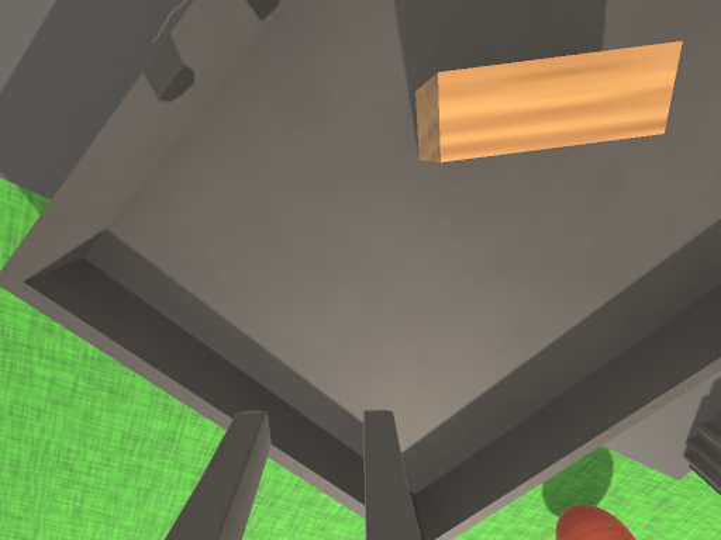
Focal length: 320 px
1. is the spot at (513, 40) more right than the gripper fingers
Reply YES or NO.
YES.
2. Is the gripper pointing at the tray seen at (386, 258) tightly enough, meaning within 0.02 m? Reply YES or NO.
NO.
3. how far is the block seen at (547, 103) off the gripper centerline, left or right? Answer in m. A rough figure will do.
Right: 0.06 m.
